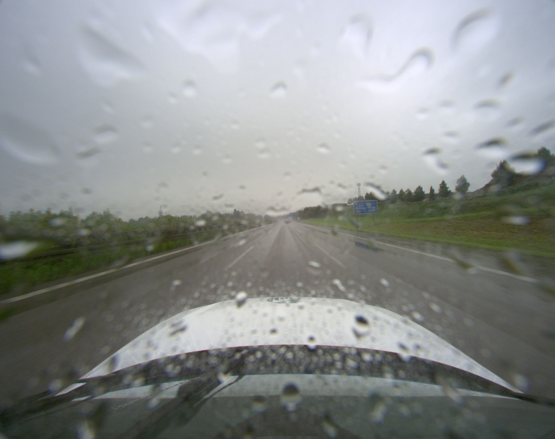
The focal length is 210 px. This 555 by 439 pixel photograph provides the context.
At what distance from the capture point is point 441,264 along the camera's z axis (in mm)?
6511

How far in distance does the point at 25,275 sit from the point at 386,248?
33050 millimetres

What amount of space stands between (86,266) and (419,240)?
1733 cm

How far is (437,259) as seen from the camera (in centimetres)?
724

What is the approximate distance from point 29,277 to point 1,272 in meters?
0.53

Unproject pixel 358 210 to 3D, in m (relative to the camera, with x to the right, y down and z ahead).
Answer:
(11.51, -1.11, 31.07)

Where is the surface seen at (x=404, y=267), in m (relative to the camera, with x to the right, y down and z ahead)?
(3.75, 1.46, 6.31)

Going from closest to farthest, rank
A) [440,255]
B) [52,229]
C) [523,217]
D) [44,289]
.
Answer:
[44,289] → [52,229] → [440,255] → [523,217]

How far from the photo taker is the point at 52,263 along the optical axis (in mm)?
5829

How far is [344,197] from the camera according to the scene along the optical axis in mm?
31635

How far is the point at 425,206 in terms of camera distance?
47424 millimetres

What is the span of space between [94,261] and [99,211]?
2.34 meters

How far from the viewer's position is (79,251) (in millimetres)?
6642

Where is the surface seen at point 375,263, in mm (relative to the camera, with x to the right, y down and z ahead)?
(3165, 1492, 7006)

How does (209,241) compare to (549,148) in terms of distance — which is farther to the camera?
(549,148)

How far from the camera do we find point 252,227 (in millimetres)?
39683

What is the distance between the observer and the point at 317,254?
8817 mm

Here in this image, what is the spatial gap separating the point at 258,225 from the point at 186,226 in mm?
35641

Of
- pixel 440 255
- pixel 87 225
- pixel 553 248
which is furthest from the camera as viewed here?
pixel 553 248

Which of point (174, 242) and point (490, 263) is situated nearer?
point (490, 263)

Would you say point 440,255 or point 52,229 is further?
point 440,255

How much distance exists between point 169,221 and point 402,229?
22.4 m

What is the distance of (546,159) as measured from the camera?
31.5 meters
